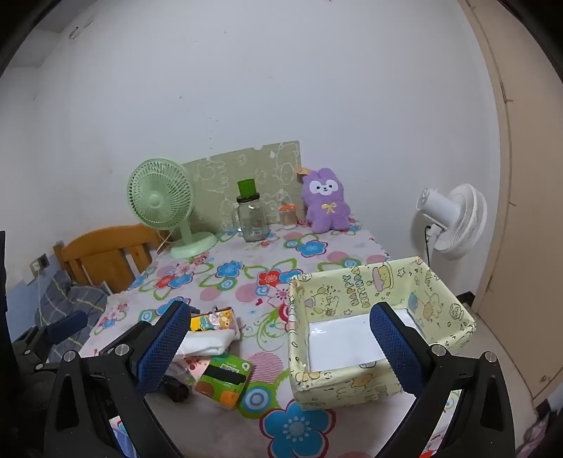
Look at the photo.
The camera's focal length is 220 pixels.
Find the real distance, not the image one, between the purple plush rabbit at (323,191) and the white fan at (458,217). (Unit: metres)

0.491 metres

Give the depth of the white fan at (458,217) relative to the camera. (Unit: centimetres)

55.3 centimetres

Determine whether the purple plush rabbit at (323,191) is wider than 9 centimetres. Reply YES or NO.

YES

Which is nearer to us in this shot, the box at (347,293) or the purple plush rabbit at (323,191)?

the box

